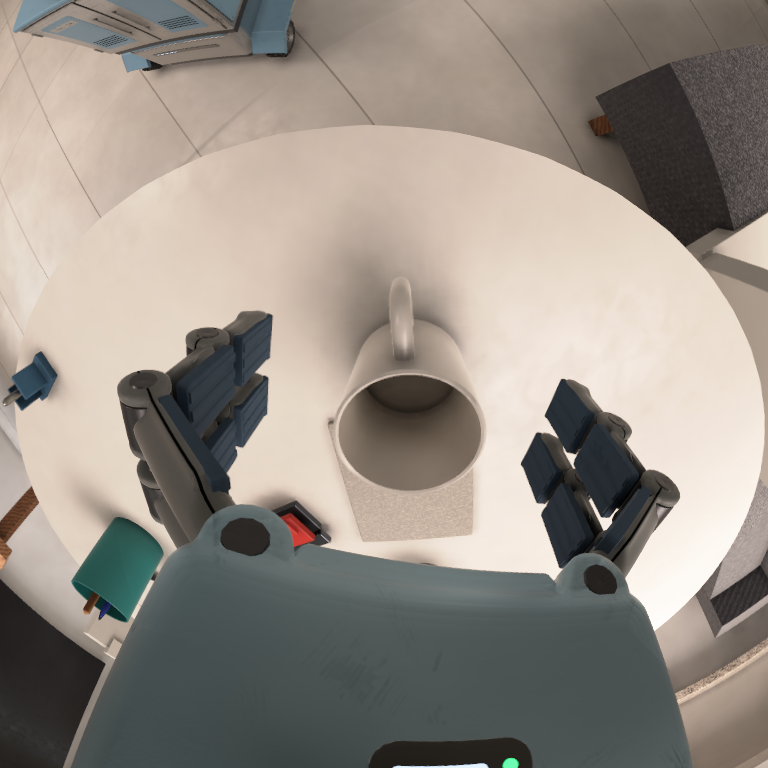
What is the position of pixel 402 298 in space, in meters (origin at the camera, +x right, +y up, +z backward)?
(0.009, 0.043, -0.176)

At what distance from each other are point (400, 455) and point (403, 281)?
0.377 feet

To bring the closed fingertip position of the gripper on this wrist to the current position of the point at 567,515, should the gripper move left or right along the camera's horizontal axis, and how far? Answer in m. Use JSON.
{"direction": "right", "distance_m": 0.055}

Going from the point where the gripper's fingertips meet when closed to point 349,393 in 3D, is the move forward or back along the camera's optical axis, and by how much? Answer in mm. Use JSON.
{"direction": "forward", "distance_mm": 33}

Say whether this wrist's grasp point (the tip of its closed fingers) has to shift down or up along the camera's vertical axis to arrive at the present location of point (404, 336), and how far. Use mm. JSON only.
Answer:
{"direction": "up", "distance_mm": 29}

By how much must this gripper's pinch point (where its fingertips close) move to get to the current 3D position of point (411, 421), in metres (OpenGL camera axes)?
(0.010, -0.024, -0.127)

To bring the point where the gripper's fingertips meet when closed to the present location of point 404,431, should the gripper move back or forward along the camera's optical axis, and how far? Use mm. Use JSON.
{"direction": "forward", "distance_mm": 116}

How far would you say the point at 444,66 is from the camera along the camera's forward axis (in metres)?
0.69

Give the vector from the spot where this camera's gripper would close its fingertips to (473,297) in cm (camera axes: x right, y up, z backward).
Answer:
(5.3, 6.7, -9.7)

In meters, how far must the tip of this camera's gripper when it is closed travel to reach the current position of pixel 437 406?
0.14

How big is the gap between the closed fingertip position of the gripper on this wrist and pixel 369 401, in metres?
0.13

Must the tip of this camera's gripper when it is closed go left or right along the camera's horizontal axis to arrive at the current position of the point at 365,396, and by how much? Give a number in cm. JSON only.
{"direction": "left", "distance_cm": 2.5}

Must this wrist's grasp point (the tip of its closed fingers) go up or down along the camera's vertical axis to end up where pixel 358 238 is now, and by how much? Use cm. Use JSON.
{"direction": "up", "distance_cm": 10.4}

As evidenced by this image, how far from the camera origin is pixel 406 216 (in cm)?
22.3

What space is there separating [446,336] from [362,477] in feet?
0.36

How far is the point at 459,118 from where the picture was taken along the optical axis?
0.76 m

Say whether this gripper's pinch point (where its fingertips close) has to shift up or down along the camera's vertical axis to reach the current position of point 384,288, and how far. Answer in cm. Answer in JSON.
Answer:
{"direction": "up", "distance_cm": 7.2}

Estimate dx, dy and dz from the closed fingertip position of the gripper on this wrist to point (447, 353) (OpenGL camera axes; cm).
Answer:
(2.6, 2.3, -6.0)

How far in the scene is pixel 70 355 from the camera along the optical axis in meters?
0.29

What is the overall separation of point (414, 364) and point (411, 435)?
0.09 meters
